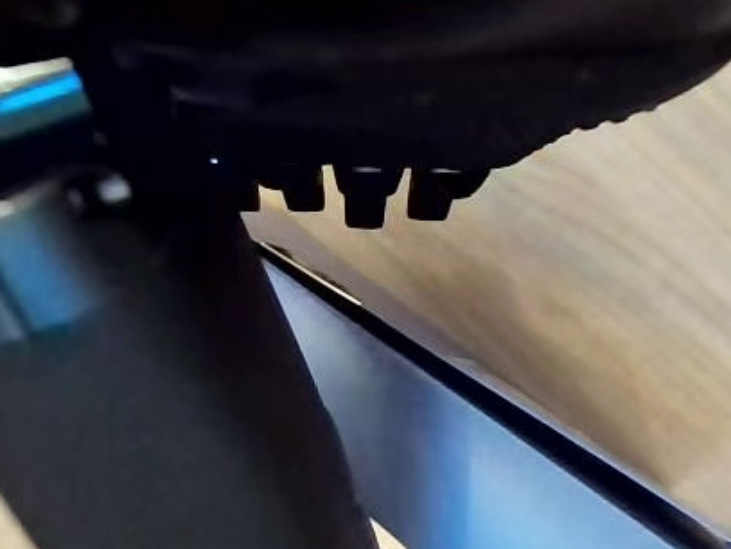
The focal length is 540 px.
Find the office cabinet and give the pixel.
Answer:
(712,205)

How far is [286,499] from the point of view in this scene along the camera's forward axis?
7.2cm

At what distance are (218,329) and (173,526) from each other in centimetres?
2.5

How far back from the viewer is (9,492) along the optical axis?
0.062 metres

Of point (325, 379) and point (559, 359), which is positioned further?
point (559, 359)

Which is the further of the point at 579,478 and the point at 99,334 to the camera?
the point at 579,478

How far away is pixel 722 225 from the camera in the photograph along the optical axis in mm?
231

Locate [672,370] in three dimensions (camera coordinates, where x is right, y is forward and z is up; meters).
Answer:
(0.176, 0.314, -0.055)

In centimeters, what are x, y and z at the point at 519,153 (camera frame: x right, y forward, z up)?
(2.2, 7.7, 1.7)

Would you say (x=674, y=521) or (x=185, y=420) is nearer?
(x=185, y=420)

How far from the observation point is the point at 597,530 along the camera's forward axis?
9.5 centimetres

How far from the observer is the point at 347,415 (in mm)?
116

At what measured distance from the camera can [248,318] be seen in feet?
0.222

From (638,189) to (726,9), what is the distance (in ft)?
0.707

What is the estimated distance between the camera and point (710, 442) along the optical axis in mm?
331

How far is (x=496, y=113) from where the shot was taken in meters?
0.063

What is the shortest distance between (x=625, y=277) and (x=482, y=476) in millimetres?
222

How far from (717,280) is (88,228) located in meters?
0.274
